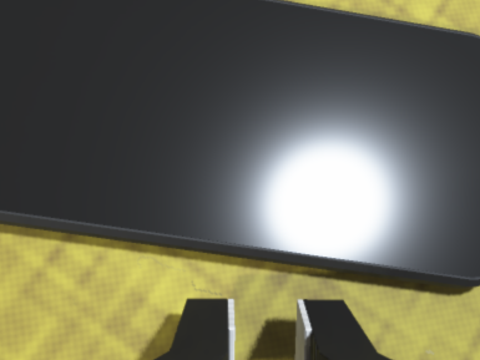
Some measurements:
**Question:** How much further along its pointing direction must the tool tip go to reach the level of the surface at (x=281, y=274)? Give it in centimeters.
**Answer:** 1.5

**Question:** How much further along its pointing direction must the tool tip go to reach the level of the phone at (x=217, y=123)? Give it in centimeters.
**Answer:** 2.3

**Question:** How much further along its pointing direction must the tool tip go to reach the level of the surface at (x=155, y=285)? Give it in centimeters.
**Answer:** 1.0

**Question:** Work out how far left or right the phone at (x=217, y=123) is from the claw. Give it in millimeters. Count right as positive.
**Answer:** -11

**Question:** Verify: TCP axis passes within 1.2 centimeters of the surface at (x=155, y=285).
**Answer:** no

